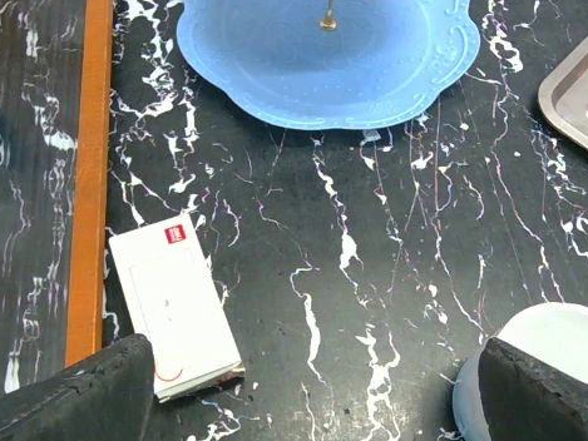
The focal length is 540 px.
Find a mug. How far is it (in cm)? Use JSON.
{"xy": [561, 348], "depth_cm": 29.4}
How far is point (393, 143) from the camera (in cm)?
44.0
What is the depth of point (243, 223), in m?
0.404
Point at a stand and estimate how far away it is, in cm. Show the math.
Pixel: (329, 67)
Opposite edges: (182, 54), (477, 54)
Size in the image = 477 - 182 = 295 px
Actual size ≈ 24.4 cm
Depth = focal length · actual size / size in the image = 540 · 24.4 / 295 = 44.7 cm
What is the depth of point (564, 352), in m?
0.294
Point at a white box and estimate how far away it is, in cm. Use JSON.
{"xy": [174, 307], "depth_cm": 33.8}
